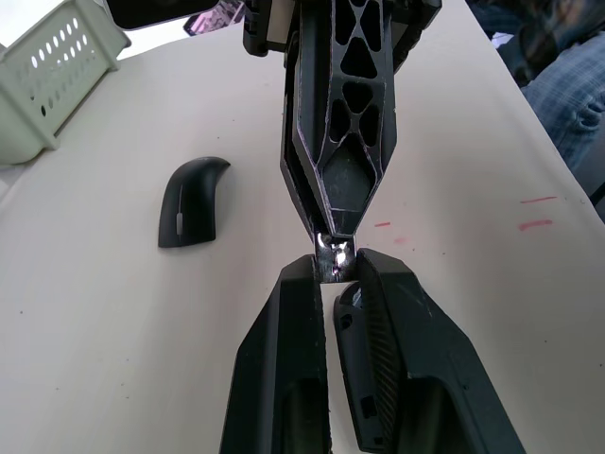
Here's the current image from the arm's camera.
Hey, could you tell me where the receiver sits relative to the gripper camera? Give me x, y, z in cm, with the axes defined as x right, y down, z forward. (0.7, 0.6, 9.6)
